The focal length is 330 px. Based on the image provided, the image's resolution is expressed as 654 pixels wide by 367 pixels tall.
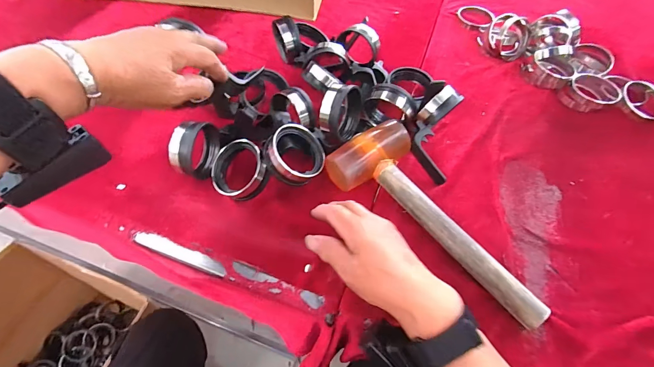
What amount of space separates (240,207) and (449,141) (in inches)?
12.02

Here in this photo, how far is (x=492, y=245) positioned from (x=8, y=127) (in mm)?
433

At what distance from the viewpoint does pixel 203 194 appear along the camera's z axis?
0.42 metres

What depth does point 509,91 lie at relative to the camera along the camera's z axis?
537mm

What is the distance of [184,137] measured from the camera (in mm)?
388

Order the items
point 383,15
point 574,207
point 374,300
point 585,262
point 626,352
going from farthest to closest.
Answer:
point 383,15, point 574,207, point 585,262, point 626,352, point 374,300

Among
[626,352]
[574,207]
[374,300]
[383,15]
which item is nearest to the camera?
[374,300]

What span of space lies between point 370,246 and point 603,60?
56.3 cm

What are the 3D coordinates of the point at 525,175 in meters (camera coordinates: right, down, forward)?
(0.268, -0.011, 0.445)

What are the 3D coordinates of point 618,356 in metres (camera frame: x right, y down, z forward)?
(0.276, 0.164, 0.312)

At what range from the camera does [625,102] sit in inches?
20.35

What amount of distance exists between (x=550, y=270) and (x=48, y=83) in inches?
18.97

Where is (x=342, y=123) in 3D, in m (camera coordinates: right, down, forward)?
(0.022, -0.084, 0.458)

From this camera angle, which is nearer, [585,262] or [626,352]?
[626,352]

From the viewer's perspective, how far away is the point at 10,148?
195 millimetres

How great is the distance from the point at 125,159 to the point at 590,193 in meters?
0.61

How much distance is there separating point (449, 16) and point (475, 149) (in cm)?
37.6

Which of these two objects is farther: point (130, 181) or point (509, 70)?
point (509, 70)

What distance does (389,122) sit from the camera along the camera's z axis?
1.432 feet

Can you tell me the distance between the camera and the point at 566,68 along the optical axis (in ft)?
1.80

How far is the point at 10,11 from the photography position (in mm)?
636

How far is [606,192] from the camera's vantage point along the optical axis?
16.36 inches

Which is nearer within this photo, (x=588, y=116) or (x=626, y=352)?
(x=626, y=352)
